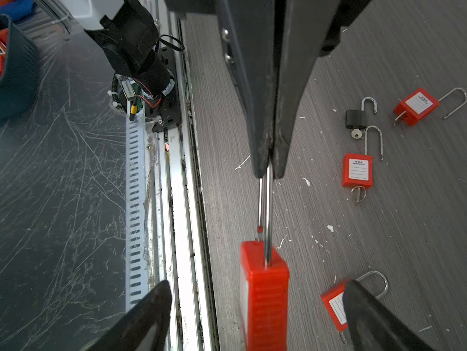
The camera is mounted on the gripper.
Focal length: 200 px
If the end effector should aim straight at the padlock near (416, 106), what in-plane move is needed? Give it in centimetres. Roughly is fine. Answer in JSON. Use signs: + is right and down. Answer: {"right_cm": 25, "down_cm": -4}
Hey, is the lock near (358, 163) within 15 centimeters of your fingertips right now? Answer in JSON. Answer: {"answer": false}
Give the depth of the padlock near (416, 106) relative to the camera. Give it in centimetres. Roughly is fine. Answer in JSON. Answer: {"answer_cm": 31}
